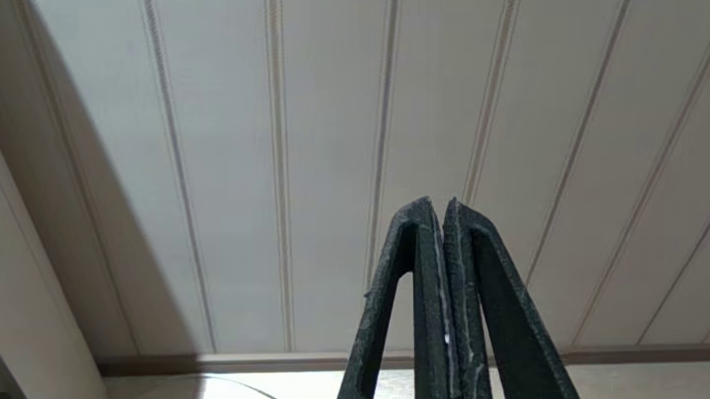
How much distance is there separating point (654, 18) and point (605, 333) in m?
0.642

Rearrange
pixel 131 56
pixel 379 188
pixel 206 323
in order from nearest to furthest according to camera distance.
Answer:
1. pixel 131 56
2. pixel 379 188
3. pixel 206 323

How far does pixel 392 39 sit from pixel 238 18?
0.560ft

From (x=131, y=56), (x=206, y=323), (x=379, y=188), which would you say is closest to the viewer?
(x=131, y=56)

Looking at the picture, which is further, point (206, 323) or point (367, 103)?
point (206, 323)

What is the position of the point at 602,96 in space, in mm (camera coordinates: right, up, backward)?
(311, 129, -796)

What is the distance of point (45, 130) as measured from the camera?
797mm

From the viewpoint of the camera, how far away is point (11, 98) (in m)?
0.765

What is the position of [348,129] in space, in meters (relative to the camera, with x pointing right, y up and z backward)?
(-0.008, 0.087, -0.818)

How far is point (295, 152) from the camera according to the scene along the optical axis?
83.9cm

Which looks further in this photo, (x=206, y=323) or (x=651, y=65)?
(x=206, y=323)

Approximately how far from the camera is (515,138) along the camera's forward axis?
0.838 meters

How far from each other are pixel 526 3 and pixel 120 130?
50.6 centimetres

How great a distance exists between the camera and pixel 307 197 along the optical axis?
0.892 m

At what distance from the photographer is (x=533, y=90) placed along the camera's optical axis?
0.786 meters

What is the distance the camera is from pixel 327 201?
899 mm

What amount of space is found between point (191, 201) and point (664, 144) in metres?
0.652

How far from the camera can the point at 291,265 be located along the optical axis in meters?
0.986

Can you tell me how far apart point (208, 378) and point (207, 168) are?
472 millimetres

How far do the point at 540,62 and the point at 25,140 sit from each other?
636 mm

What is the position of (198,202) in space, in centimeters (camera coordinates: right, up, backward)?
(-21.7, -0.6, -89.1)

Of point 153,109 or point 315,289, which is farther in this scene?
point 315,289

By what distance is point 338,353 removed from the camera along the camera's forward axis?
113.6 centimetres
